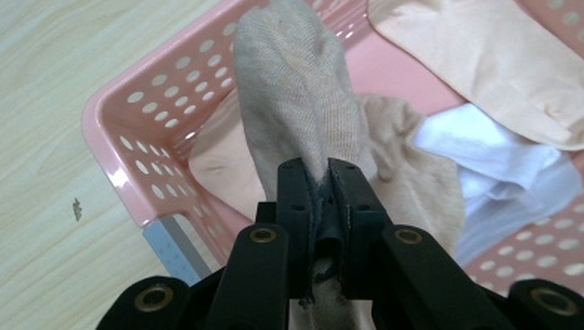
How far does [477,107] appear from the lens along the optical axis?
0.225 metres

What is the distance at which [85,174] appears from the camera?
9.08 inches

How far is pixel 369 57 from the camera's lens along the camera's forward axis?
237 millimetres

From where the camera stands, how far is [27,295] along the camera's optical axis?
0.727 feet

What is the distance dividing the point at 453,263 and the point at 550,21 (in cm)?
25.6

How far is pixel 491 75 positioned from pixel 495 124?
3.6 centimetres

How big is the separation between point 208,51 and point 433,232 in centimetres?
15.7

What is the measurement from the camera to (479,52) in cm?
23.3

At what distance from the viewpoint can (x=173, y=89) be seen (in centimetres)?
18.2

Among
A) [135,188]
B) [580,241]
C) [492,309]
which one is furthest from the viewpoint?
[580,241]

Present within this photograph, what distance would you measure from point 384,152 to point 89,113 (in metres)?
0.162

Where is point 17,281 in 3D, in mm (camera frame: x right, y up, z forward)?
(-194, -82, 223)

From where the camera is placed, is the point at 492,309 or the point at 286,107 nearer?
the point at 492,309

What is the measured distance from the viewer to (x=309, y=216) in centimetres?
7.9

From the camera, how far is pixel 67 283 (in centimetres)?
22.2

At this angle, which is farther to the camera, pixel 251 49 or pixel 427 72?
pixel 427 72

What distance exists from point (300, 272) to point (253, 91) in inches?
2.68

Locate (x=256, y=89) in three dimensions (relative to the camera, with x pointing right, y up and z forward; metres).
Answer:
(-0.013, 0.027, 0.117)

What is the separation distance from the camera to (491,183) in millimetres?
196

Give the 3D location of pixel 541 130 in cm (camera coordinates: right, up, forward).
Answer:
(16.8, 2.3, 21.7)

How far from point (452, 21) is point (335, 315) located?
234 mm

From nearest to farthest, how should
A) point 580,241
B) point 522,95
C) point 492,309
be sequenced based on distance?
point 492,309 → point 580,241 → point 522,95

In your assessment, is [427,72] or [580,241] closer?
[580,241]
